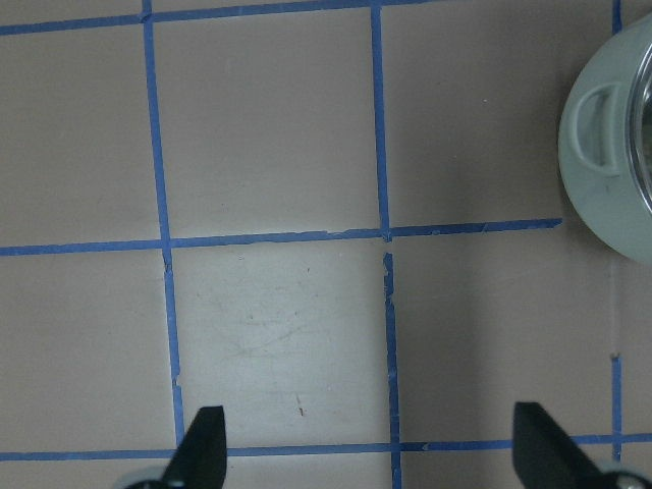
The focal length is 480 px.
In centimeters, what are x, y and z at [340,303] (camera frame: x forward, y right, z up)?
(50.7, 0.6, -6.2)

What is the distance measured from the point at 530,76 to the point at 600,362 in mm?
306

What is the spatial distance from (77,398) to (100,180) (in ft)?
0.801

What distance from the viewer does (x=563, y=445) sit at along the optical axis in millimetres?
124

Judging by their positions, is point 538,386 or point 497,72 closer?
point 497,72

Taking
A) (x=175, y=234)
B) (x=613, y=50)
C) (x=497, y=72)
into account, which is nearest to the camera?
(x=613, y=50)

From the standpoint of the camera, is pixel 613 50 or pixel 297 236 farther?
pixel 297 236

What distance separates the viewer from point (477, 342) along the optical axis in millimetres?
507

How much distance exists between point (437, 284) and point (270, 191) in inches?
7.90

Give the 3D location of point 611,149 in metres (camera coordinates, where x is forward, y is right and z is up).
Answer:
(0.385, 0.224, 0.078)

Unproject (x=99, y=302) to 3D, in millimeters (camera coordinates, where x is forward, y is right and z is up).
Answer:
(517, -256, -62)

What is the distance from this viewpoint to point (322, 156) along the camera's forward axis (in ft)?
1.607

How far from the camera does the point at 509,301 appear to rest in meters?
0.500

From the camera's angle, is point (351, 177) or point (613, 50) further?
point (351, 177)

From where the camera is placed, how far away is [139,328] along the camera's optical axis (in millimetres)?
518

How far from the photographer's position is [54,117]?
494 millimetres

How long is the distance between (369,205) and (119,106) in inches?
10.90

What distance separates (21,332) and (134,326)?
0.420ft

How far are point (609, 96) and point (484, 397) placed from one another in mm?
319

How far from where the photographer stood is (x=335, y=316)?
509 millimetres

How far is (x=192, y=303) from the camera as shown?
51.3 centimetres

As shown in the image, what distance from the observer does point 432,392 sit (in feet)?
1.688

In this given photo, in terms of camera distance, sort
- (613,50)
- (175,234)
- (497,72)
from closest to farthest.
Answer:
(613,50) < (497,72) < (175,234)
